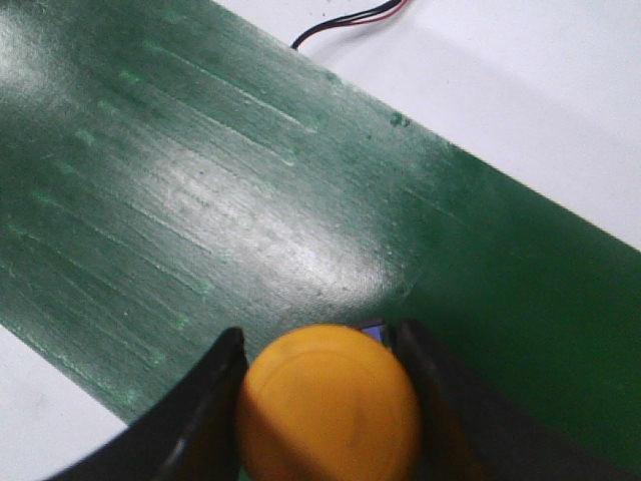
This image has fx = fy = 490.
**How far into the scene is the point at x=407, y=308, counting from the camera?**
17.0 centimetres

**Range to the point at x=265, y=206?**
18.0 centimetres

**How far back from the lens is the point at x=414, y=340?**
10.2 centimetres

**What distance separates the point at x=73, y=200 from the camera?**
18.6 centimetres

